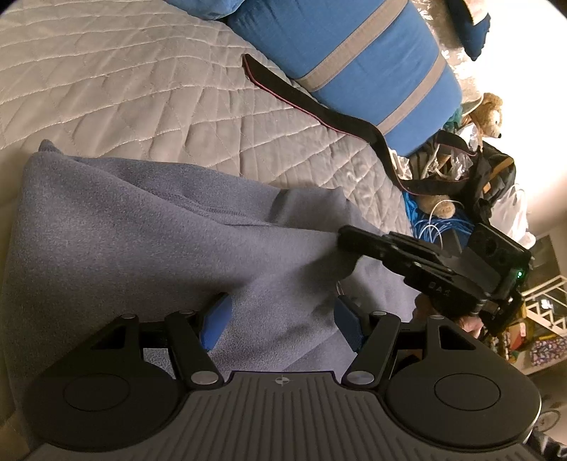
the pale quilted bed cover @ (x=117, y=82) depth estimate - 16cm
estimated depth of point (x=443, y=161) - 64cm
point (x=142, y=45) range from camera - 19cm
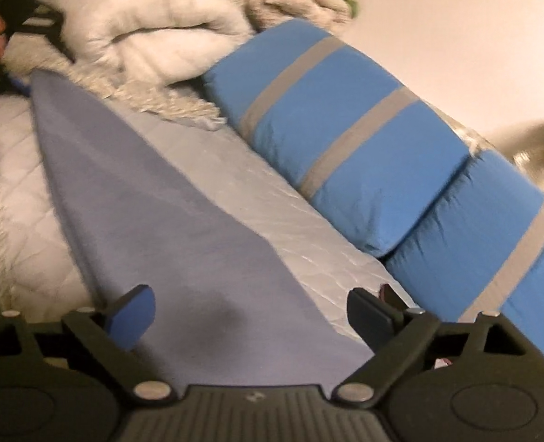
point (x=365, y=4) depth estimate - 100cm
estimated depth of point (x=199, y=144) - 54cm
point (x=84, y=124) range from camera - 32cm
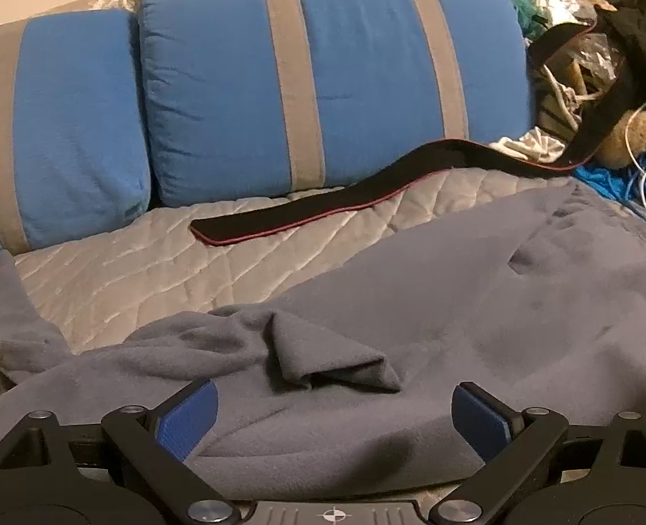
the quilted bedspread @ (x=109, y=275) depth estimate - 36cm
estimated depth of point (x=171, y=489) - 6cm
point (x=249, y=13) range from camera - 47cm
